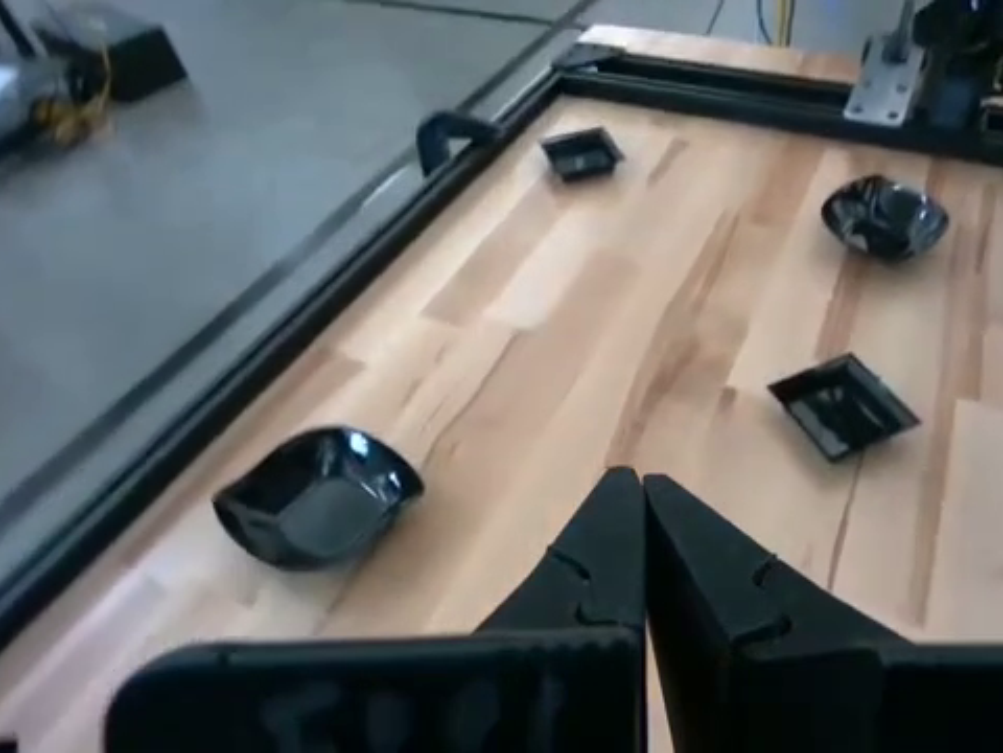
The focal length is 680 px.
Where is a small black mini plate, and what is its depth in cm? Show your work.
Position in the image: (584, 153)
Endpoints: (549, 162), (617, 147)
Size in the image = sqrt((617 - 549)^2 + (162 - 147)^2) = 70 px
Real size ≈ 6.1 cm
Distance = focal length * real size / size in the image = 680 * 6.1 / 70 = 59.3 cm
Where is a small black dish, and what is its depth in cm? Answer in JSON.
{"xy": [314, 503], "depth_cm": 36.2}
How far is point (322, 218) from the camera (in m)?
2.12
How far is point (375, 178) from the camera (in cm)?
226.3
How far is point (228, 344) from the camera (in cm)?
175.2
